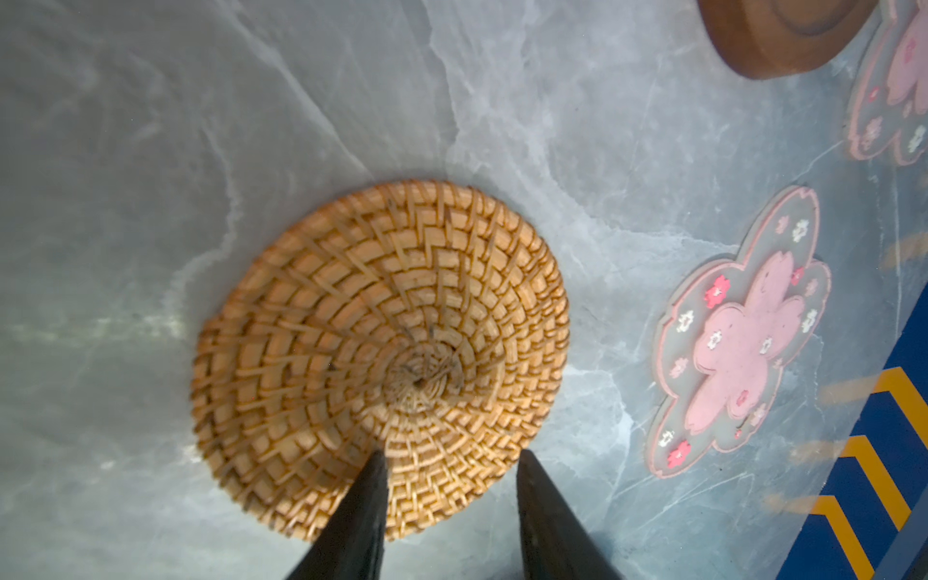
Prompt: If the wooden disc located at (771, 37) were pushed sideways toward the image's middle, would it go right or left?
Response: left

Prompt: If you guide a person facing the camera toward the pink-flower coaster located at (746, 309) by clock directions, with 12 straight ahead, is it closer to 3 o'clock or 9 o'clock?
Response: 9 o'clock

